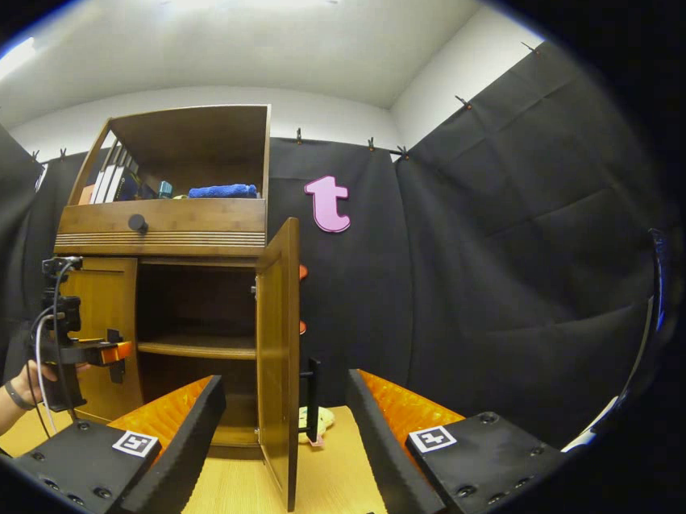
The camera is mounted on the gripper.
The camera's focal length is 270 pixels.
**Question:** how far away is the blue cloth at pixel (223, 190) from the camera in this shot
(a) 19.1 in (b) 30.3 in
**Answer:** (a)

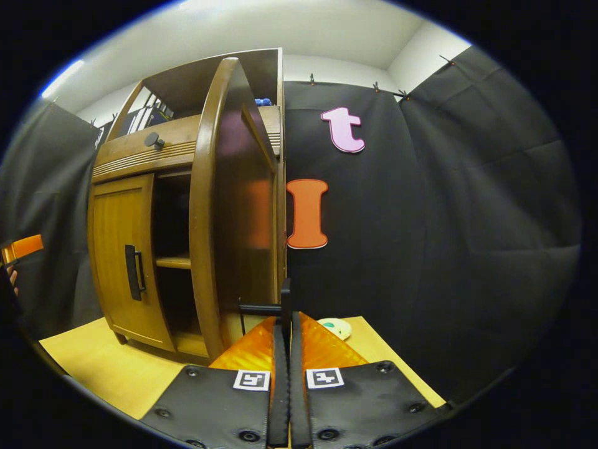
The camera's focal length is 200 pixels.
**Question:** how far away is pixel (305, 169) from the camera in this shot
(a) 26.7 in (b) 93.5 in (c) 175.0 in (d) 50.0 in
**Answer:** (a)

